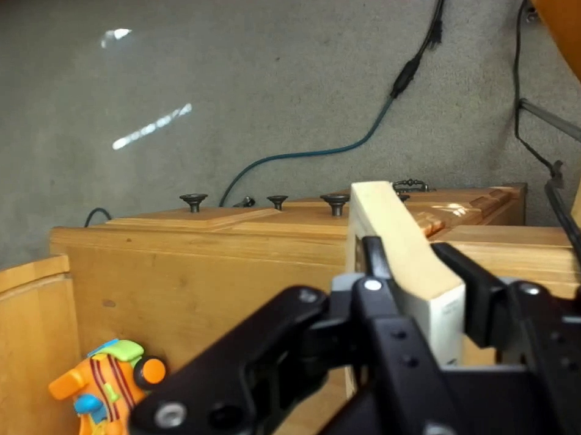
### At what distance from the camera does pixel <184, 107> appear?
Its depth is about 57.0 in.

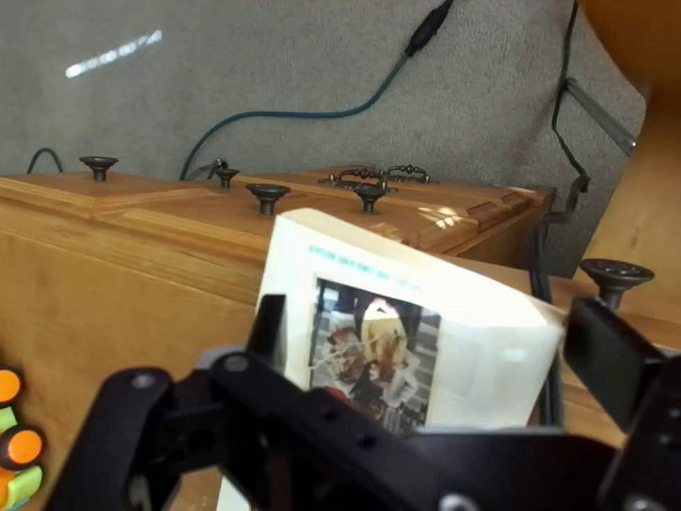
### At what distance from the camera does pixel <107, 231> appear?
Its depth is about 11.8 in.

